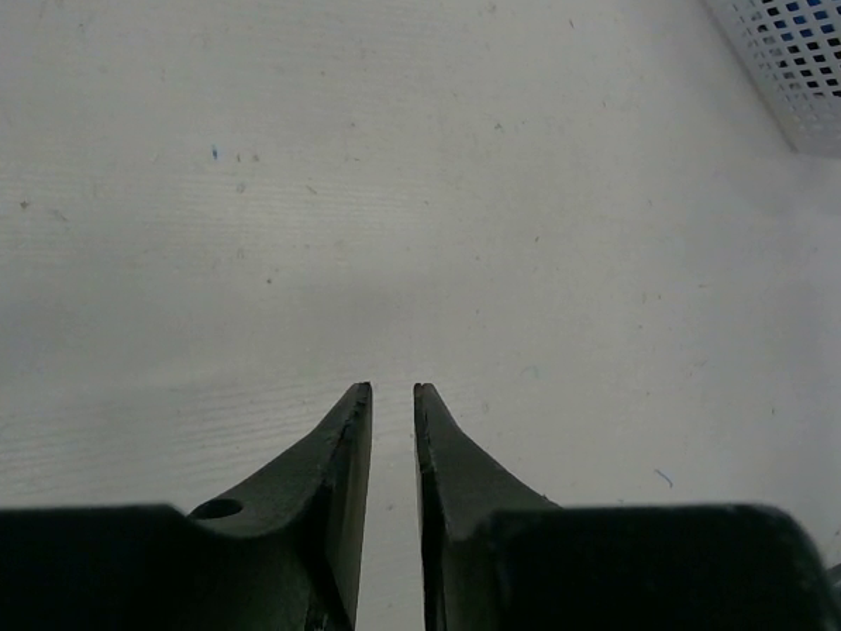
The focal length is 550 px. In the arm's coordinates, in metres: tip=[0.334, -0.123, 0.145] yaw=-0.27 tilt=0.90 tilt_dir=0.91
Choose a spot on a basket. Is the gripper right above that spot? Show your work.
Basket: at (789, 11)
Going straight down, the gripper lands at: (286, 338)
Offset right in the image ≈ 0.306 m
Offset up in the image ≈ 0.200 m
Image right, in the arm's axes = (cos(yaw), sin(yaw)) = (cos(-0.27), sin(-0.27)) = (0.964, -0.267)
Image up, in the arm's axes = (-sin(yaw), cos(yaw)) = (0.267, 0.964)
Move = offset right * image right + offset up * image up = 0.306 * (0.964, -0.267) + 0.200 * (0.267, 0.964) = (0.348, 0.111) m
Goal = tip + move = (0.334, -0.123) + (0.348, 0.111) = (0.682, -0.012) m
Distance to move = sqrt(0.348^2 + 0.111^2) = 0.365 m
Lined up (within 0.02 m)? 0.365 >= 0.02, so no
